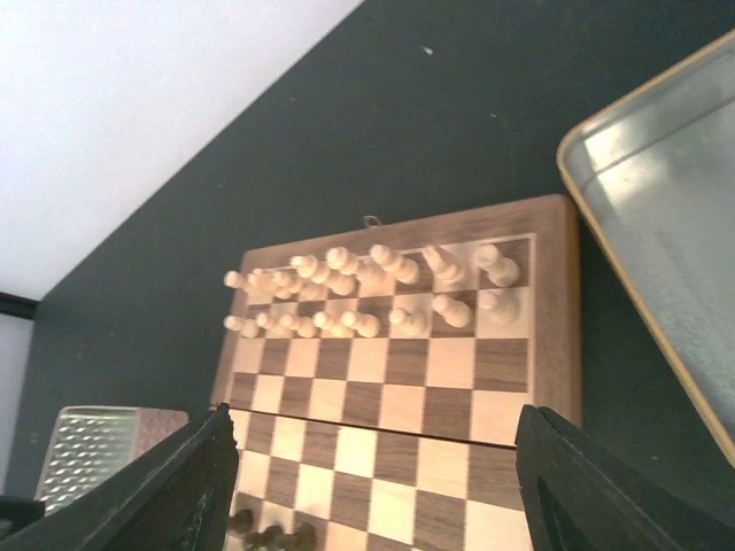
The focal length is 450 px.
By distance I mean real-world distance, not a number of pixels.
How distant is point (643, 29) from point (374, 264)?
0.234 meters

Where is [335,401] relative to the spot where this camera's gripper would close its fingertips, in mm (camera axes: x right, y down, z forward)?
(-21, 52, 213)

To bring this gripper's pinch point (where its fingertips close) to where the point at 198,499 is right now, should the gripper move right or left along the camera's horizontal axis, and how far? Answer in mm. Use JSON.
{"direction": "left", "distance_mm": 31}

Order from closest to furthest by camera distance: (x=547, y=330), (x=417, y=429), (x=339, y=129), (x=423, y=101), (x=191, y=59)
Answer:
(x=547, y=330), (x=417, y=429), (x=423, y=101), (x=339, y=129), (x=191, y=59)

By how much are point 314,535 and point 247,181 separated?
0.372 meters

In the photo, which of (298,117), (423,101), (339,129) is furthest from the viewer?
(298,117)

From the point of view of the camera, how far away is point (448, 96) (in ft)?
1.221

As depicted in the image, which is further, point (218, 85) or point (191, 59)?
point (218, 85)

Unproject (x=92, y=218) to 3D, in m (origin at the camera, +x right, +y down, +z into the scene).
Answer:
(-0.435, -0.094, 0.717)

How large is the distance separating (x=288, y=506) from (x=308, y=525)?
21 mm

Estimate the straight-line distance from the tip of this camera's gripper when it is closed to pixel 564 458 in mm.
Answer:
38

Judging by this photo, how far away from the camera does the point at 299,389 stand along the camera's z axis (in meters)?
0.331

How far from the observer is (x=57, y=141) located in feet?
1.943

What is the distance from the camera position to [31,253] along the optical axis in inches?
29.63

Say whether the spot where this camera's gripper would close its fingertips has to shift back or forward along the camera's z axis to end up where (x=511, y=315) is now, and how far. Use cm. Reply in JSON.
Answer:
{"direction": "forward", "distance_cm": 15.3}

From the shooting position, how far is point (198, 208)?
565 mm

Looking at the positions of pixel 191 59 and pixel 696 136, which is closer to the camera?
pixel 696 136

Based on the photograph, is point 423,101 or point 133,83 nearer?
point 423,101

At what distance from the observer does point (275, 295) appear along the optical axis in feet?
1.252

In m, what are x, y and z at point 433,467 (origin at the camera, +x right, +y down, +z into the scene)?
(0.040, 0.108, 0.253)

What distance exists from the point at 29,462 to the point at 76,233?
1.149 feet

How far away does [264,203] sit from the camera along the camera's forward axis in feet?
1.575

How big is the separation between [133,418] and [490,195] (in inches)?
17.14

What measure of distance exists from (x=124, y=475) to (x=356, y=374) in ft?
0.804

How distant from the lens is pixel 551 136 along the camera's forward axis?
0.304 m

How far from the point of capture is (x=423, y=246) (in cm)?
30.7

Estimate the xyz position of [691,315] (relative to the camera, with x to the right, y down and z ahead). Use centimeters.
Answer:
(16.6, 1.9, 22.4)
